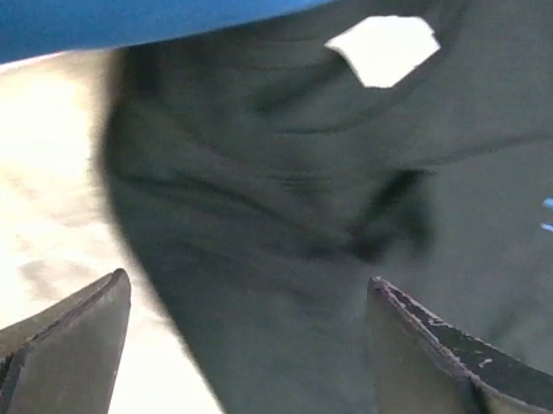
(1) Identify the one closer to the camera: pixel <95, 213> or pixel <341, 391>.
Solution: Pixel <95, 213>, by the look of it.
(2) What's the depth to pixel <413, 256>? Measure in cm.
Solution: 29cm.
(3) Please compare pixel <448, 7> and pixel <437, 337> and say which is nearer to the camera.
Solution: Pixel <437, 337> is nearer.
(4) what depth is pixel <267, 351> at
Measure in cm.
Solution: Maybe 26cm.
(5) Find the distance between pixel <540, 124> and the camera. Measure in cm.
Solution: It's roughly 31cm from the lens.
